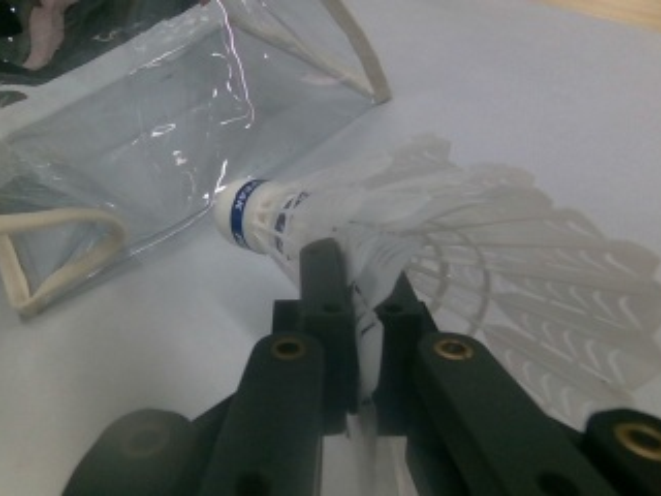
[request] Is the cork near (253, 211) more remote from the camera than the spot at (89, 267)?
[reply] No
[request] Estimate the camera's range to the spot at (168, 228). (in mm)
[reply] 247 millimeters
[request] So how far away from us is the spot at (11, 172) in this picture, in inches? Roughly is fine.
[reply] 12 inches
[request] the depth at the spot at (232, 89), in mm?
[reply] 323 millimeters
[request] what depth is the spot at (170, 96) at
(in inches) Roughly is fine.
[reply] 13 inches
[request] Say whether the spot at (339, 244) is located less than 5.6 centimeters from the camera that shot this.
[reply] No
